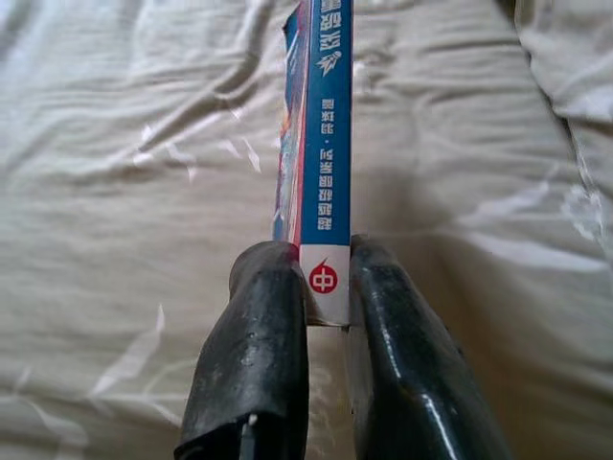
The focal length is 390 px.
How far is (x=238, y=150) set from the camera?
0.341 meters

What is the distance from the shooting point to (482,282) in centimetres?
24.4

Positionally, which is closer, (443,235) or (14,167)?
(443,235)

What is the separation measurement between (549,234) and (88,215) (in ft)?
1.190

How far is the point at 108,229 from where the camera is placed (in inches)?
12.83

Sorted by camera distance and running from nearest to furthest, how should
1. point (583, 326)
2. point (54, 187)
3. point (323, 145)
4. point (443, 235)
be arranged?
1. point (323, 145)
2. point (583, 326)
3. point (443, 235)
4. point (54, 187)

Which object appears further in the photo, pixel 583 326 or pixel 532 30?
pixel 532 30

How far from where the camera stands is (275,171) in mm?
321

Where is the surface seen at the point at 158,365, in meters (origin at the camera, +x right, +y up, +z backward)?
(-0.100, -0.096, -0.265)

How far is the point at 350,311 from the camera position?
3.30 inches

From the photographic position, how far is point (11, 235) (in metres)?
0.344

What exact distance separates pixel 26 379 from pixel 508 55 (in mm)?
465

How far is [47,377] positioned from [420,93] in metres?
0.370

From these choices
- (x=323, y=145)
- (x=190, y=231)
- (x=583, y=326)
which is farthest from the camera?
(x=190, y=231)

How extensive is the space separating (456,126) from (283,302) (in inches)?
11.34

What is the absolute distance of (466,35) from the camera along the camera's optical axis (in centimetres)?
35.2

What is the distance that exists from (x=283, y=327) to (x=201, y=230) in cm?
25.8

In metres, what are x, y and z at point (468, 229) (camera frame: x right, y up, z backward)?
(0.114, -0.002, -0.261)

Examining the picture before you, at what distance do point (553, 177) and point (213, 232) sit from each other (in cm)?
25.4

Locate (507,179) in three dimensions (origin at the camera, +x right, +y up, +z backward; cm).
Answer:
(14.8, 3.4, -27.4)

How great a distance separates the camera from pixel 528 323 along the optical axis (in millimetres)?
227

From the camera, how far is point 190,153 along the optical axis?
350 mm

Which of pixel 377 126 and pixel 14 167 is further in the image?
pixel 14 167
